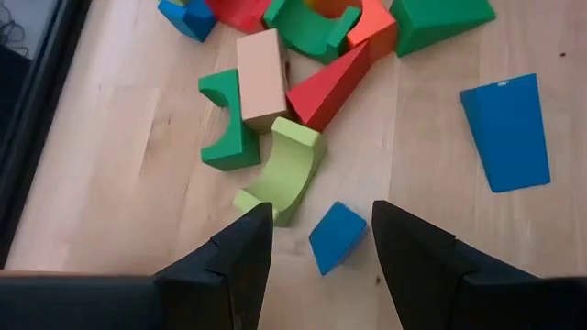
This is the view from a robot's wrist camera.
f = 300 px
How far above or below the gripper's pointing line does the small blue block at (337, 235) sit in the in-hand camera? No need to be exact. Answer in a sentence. From the hand camera's perspective, the small blue block at (337, 235) is offset from the gripper centerline by 3 cm down.
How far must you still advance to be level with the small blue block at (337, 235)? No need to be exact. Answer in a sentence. Along the tool axis, the small blue block at (337, 235) sits beyond the tool tip by 4 cm.
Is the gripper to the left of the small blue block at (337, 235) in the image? yes
